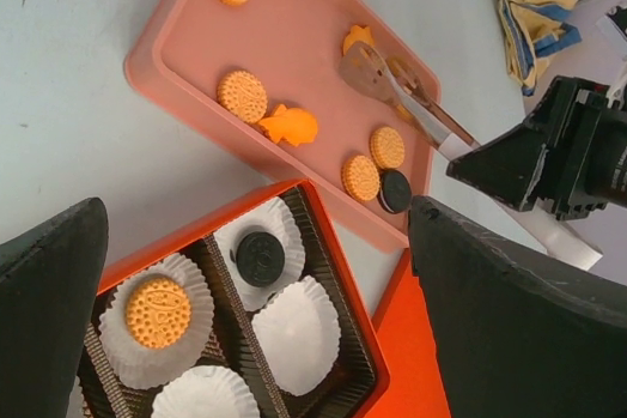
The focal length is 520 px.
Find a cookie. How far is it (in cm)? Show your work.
Location: (159, 310)
Opposite edges: (134, 337), (182, 289)
Size in pixels = √((182 − 134)² + (337 − 289)²) = 68 px
Physical size ≈ 4.6 cm
Distance = focal length × physical size / size in pixels = 520 × 4.6 / 68 = 35.2 cm
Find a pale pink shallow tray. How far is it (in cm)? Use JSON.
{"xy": [275, 36], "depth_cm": 50.5}
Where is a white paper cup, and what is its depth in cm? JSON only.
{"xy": [145, 365], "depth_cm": 35.9}
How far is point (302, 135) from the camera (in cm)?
47.5
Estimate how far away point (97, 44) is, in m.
0.402
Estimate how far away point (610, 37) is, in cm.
35.3
